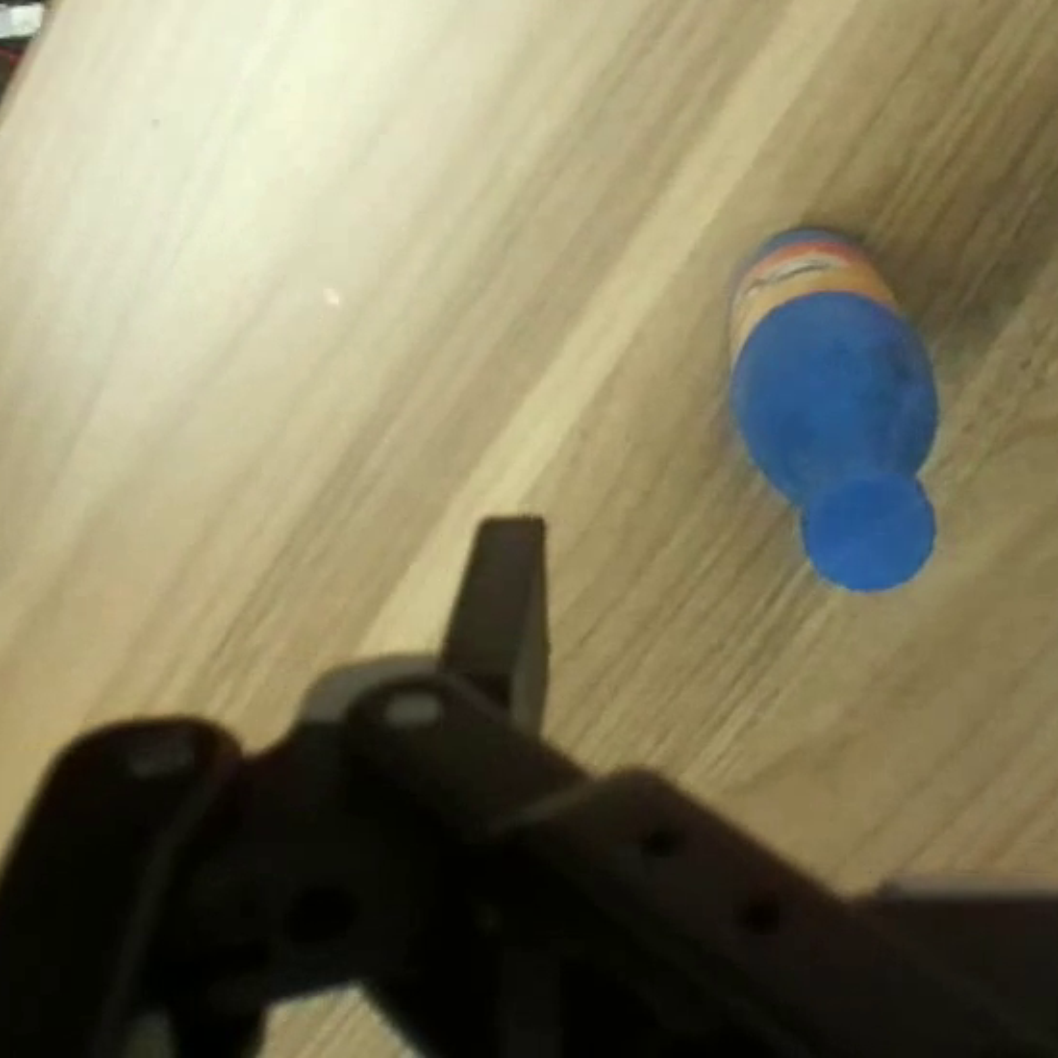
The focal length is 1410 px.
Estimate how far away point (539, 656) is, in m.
0.141
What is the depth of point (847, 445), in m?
0.196
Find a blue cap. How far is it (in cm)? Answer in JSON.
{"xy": [864, 516], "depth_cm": 17.9}
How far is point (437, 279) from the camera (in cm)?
28.5
